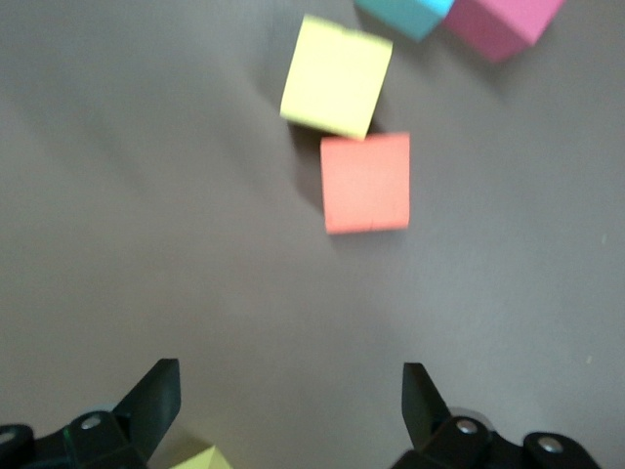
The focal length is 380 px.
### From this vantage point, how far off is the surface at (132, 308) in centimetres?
34cm

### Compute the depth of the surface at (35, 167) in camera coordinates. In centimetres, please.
31cm

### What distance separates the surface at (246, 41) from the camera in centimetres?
29cm

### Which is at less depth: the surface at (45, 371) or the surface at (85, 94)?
The surface at (85, 94)

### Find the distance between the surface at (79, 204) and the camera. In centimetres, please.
32cm

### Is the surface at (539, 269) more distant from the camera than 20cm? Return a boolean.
True

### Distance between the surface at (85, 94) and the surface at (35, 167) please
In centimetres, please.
8cm

